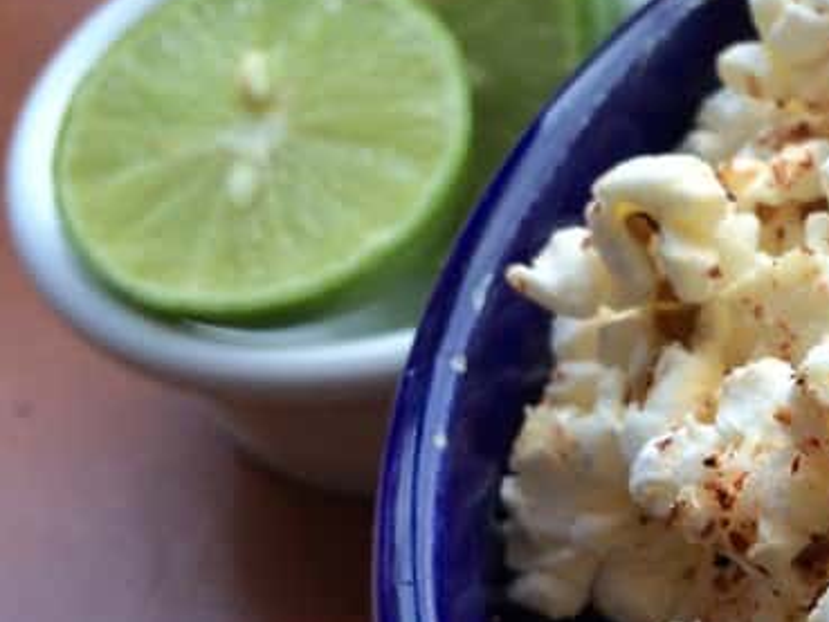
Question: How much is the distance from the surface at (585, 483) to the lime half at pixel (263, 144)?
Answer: 94 millimeters.

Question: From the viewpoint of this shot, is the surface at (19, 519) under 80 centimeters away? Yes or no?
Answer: Yes.

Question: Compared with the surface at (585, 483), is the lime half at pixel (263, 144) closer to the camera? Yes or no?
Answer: No.

